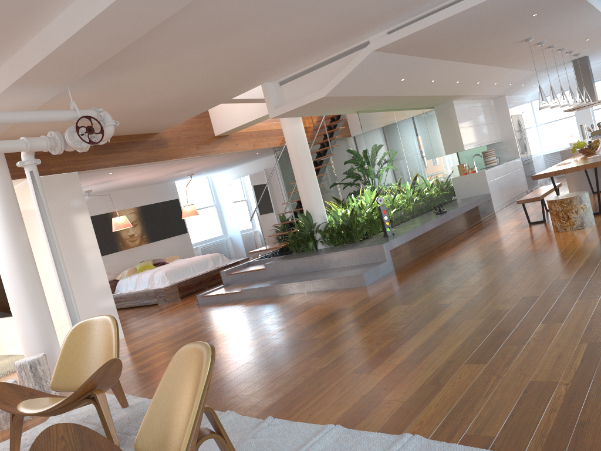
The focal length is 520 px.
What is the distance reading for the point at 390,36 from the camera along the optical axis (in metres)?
5.43

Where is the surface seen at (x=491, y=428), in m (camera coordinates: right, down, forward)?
(0.85, 0.90, 2.31)

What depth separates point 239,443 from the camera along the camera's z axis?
2786mm

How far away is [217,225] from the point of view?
13639 mm

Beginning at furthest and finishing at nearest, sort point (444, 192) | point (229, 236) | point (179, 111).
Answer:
point (229, 236), point (444, 192), point (179, 111)

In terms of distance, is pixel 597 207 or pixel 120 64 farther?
pixel 597 207

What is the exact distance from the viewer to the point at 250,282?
8018 millimetres

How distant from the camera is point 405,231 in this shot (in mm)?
7368

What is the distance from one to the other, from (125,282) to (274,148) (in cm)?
396

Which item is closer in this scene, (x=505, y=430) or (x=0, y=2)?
(x=505, y=430)

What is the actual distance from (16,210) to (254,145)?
4998 mm

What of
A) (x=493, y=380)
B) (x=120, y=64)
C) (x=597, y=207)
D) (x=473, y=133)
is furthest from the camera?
(x=473, y=133)

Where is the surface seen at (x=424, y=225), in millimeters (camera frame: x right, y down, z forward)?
(1790, 4, 7540)

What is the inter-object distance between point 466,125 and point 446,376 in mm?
8296

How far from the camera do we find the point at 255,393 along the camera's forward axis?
352 cm

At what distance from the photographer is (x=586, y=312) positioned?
3.41 meters

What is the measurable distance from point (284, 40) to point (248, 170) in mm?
7957

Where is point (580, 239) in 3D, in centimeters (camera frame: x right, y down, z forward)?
(303, 15, 563)

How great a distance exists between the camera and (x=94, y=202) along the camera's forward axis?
10838mm

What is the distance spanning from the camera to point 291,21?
4.54m

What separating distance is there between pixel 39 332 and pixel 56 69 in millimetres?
2580

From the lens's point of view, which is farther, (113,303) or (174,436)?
(113,303)

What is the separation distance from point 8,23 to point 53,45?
29 cm
